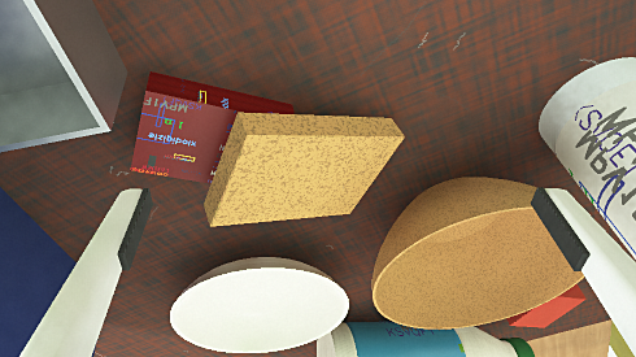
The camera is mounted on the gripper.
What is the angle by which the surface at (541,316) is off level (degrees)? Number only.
0
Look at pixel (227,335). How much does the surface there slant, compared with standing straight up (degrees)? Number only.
40
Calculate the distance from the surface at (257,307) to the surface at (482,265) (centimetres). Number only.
14.7
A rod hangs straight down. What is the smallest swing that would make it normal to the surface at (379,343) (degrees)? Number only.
83
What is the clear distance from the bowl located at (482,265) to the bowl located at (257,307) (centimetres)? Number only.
2.3
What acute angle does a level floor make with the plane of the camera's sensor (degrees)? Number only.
49
